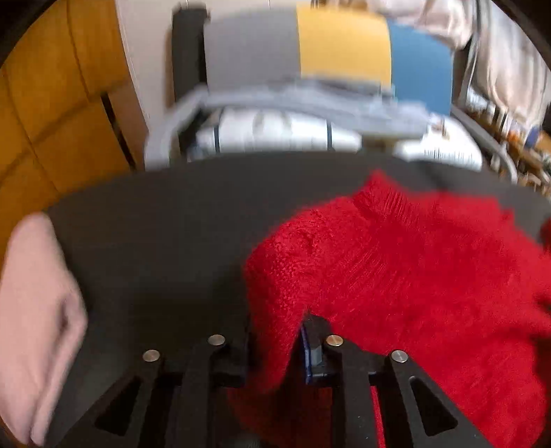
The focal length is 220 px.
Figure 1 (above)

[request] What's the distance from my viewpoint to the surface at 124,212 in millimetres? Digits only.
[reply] 243
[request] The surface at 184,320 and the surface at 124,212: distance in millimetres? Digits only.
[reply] 189
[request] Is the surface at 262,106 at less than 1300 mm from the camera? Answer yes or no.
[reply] Yes.
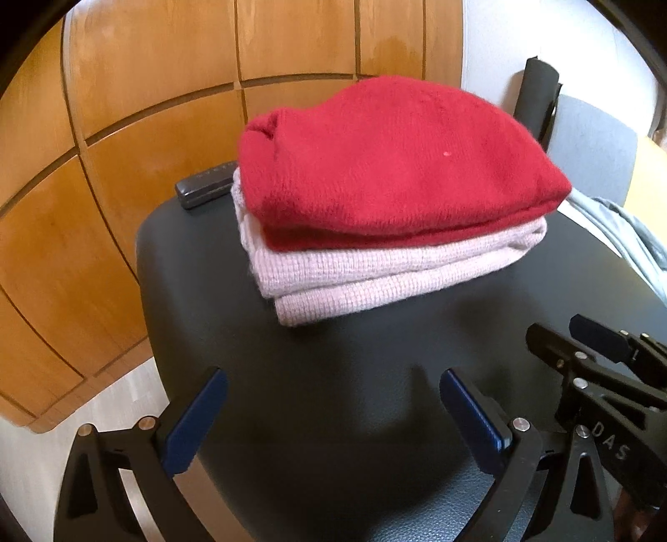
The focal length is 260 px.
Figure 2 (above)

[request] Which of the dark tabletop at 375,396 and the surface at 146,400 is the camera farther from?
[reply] surface at 146,400
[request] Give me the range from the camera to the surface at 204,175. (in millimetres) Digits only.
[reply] 300
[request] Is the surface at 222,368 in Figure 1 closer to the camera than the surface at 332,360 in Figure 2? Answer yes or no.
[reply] Yes.
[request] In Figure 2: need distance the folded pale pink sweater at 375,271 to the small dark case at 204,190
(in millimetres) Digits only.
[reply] 257
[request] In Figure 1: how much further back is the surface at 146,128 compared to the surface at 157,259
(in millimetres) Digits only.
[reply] 880
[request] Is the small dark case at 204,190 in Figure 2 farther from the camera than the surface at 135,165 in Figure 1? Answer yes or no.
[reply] No.
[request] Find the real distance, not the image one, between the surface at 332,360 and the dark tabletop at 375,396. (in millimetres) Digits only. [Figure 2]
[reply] 31
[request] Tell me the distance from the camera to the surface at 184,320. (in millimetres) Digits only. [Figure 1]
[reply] 150
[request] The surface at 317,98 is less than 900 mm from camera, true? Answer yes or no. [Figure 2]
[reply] Yes.
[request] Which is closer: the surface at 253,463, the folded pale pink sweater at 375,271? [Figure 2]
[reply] surface at 253,463
